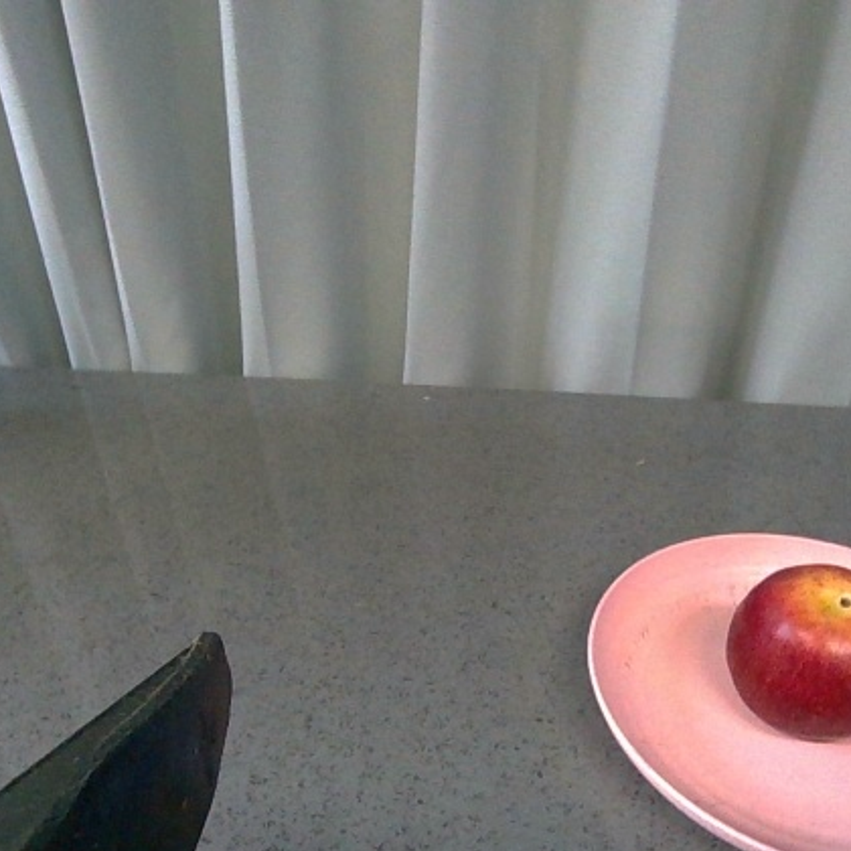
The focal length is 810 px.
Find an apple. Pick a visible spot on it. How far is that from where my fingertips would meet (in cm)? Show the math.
Where the fingertips would meet: at (543, 668), depth ≈ 10.2 cm
Apple: at (813, 629), depth ≈ 35.6 cm
Ahead = object depth − fingertip depth = 35.6 − 10.2 = 25.4 cm
Right of the fingertips ≈ 14.1 cm
Down from the fingertips ≈ 3.6 cm
Straight-line distance = √(ahead² + right² + down²) = √(25.4² + 14.1² + 3.6²) = 29.3 cm
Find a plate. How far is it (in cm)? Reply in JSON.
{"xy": [651, 627], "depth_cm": 45.1}
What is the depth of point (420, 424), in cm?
68.2
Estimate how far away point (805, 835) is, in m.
0.342
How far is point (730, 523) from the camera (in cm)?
55.4
